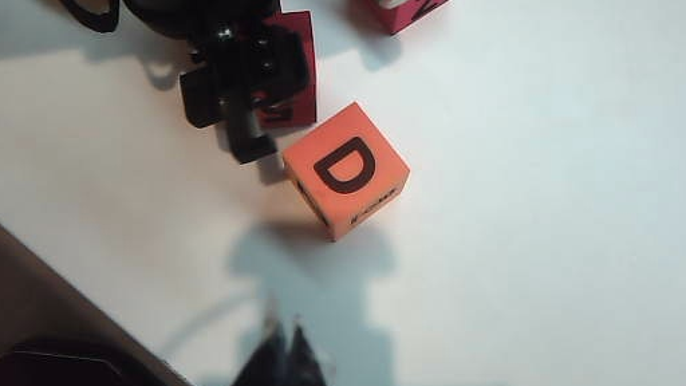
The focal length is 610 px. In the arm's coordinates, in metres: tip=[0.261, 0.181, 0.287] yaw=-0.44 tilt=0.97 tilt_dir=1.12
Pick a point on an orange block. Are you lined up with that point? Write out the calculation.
Orange block: pixel (343, 166)
Going straight down, the gripper lands at: (317, 367)
Offset right in the picture: about 0.011 m
Offset up in the picture: about 0.098 m
Picture right, in the arm's axes = (cos(yaw), sin(yaw)) = (cos(-0.44), sin(-0.44)) = (0.905, -0.426)
Picture up, in the arm's axes = (-sin(yaw), cos(yaw)) = (0.426, 0.905)
Move = offset right * picture right + offset up * picture up = 0.011 * (0.905, -0.426) + 0.098 * (0.426, 0.905) = (0.052, 0.084) m
Goal = tip + move = (0.261, 0.181) + (0.052, 0.084) = (0.313, 0.265) m
Distance to move = sqrt(0.052^2 + 0.084^2) = 0.099 m
Lined up (within 0.02 m)? 0.099 >= 0.02, so no
